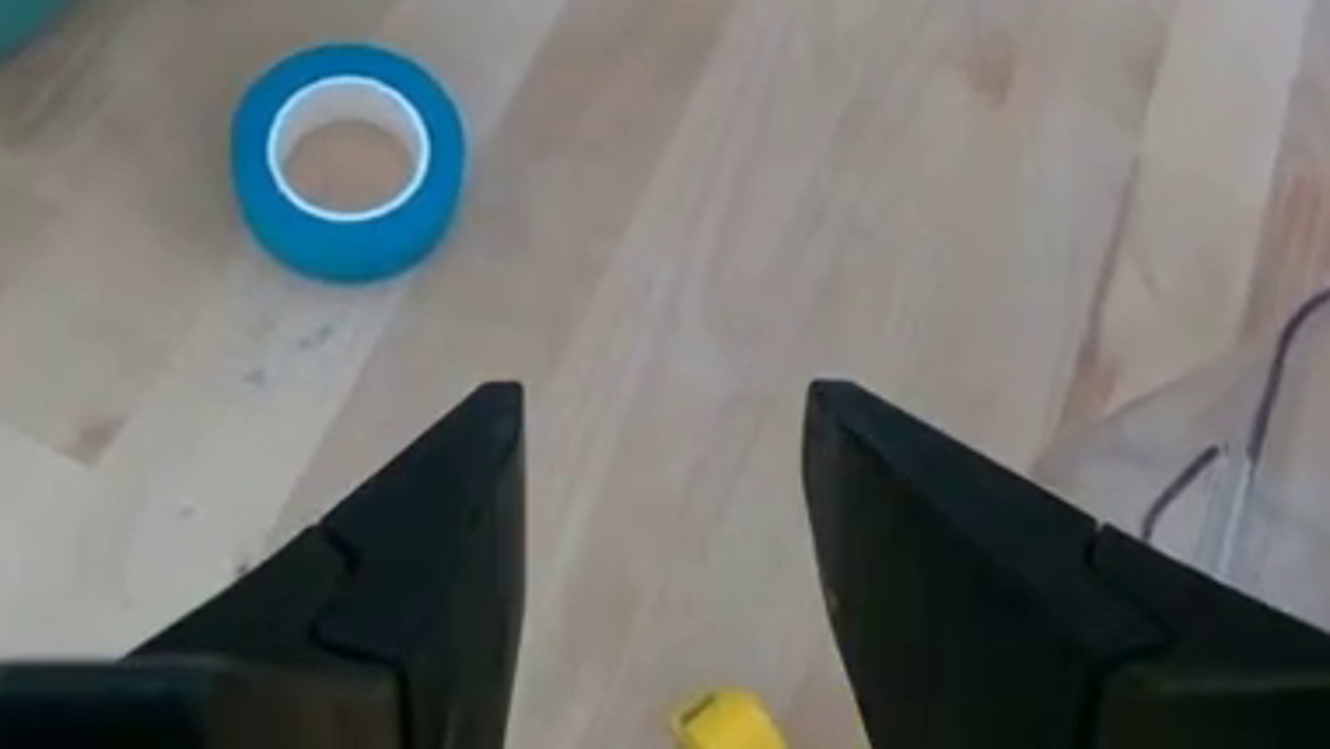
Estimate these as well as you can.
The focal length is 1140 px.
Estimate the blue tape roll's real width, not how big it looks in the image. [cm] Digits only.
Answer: 6.0
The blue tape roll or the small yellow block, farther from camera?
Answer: blue tape roll
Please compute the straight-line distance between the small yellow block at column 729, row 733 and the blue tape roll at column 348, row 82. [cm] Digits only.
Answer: 19.1
